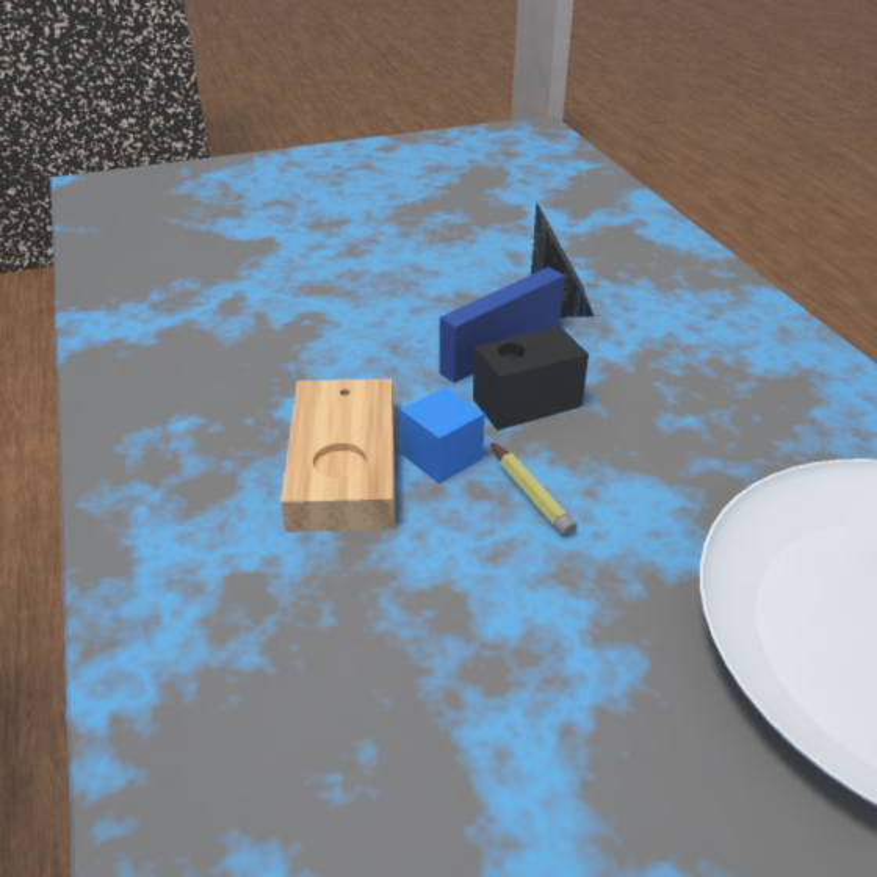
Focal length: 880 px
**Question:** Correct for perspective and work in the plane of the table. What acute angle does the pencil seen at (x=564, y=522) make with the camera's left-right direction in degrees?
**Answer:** Approximately 62°

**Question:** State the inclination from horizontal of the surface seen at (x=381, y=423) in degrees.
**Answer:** Approximately 0°

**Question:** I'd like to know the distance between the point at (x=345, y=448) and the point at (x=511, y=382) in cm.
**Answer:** Approximately 11cm

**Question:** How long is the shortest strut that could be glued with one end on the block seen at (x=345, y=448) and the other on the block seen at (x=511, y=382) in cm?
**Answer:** Approximately 5cm

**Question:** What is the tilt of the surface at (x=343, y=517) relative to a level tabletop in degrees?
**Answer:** Approximately 90°

